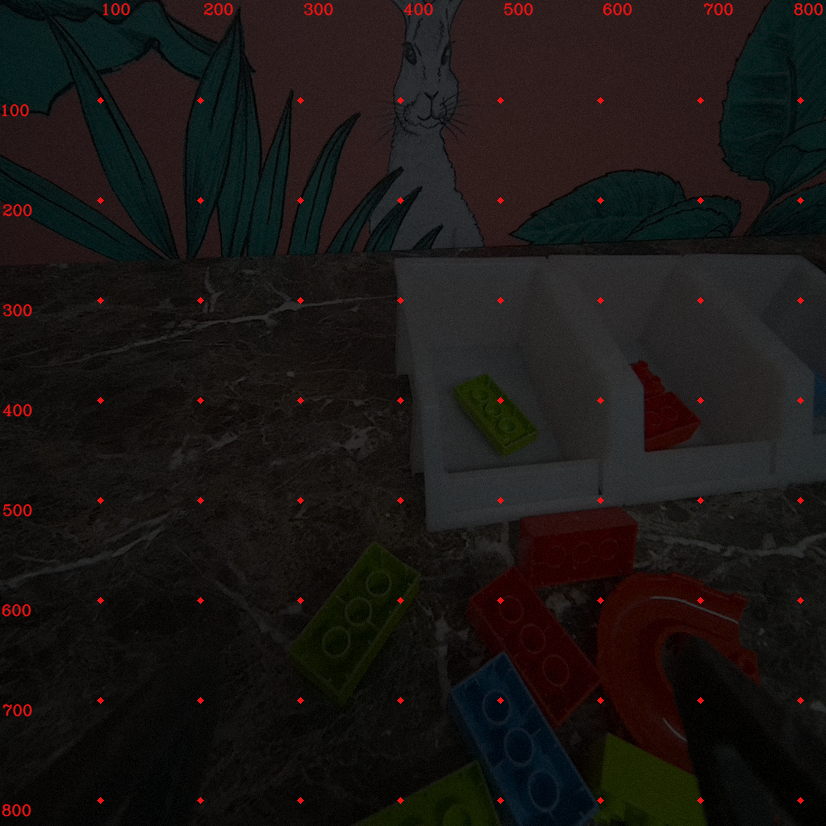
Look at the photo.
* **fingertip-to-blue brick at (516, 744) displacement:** 3 cm to the right; 13 cm down; 6 cm forward
